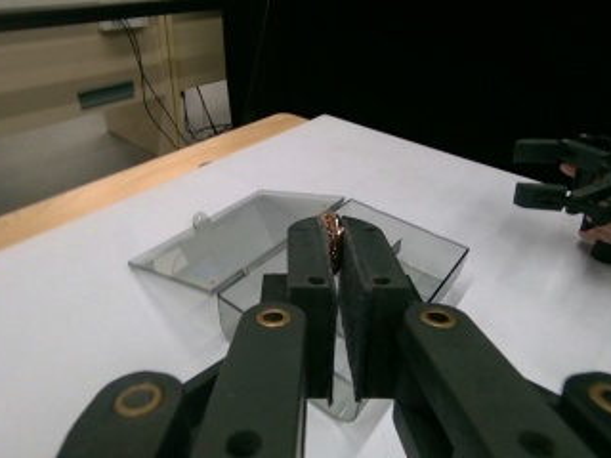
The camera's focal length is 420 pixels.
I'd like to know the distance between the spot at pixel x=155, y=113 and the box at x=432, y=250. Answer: 150.2 cm.
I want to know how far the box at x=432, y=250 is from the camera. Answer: 37.9 cm.
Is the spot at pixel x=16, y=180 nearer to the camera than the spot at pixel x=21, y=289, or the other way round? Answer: The spot at pixel x=21, y=289.
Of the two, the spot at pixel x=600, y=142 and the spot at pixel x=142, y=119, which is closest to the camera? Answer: The spot at pixel x=600, y=142.
